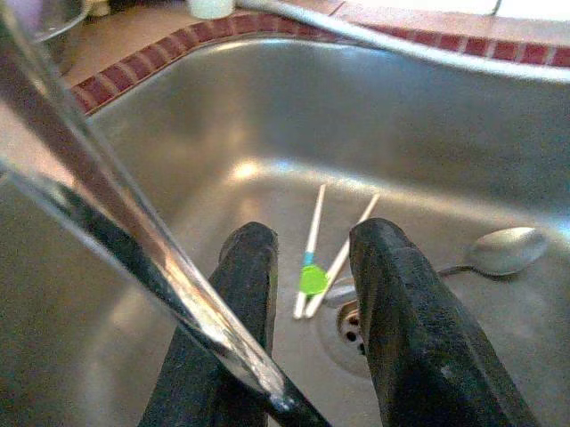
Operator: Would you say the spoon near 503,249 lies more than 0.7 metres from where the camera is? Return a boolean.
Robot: False
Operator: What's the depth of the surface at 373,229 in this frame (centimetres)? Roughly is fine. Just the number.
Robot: 9
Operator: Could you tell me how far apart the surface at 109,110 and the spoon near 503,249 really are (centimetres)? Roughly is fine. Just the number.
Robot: 33
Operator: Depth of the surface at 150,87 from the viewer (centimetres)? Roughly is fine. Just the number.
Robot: 26
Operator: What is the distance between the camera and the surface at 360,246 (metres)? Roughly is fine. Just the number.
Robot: 0.09
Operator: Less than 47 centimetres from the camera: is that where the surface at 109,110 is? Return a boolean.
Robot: True
